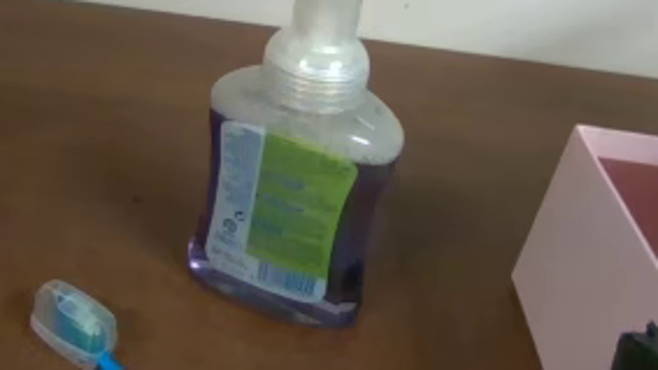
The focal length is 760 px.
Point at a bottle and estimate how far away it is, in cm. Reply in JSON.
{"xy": [308, 136], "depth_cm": 29.1}
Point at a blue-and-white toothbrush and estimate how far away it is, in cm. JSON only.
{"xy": [70, 317], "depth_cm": 30.1}
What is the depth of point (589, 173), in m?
0.319
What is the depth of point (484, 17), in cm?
62.7
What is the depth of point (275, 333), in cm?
33.4
